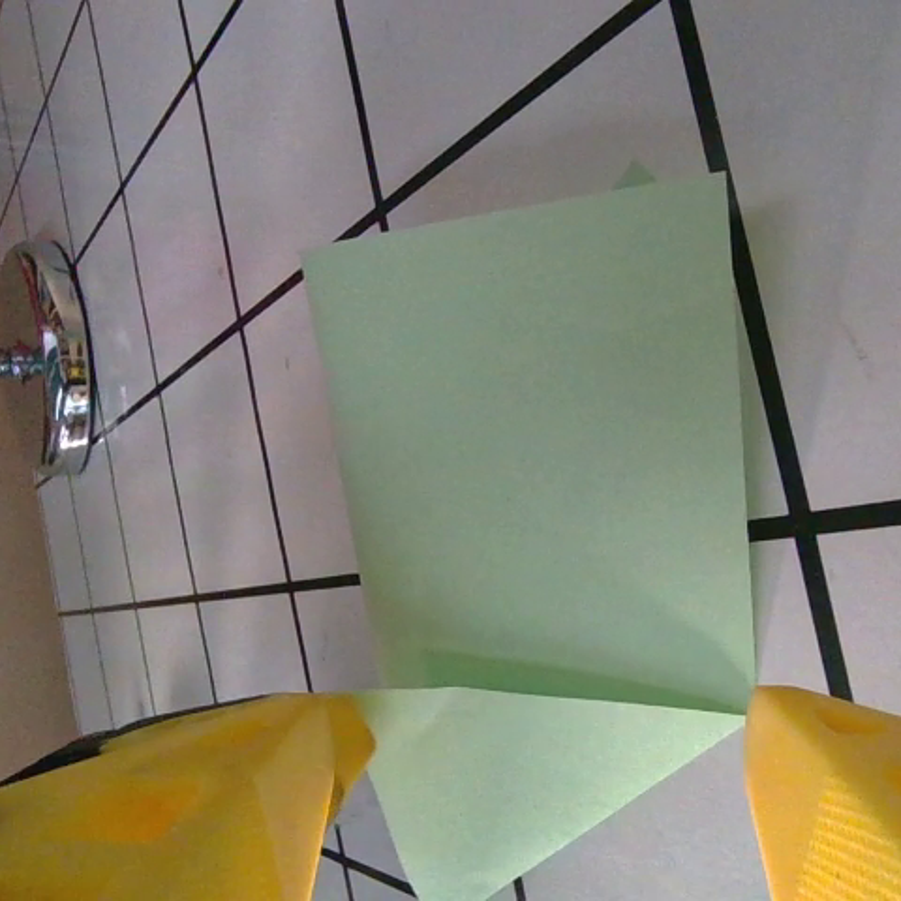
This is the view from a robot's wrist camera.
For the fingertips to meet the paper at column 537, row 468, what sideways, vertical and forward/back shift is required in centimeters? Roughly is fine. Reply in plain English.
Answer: The fingertips need to go 0 cm to the right, 0 cm up and 7 cm forward.
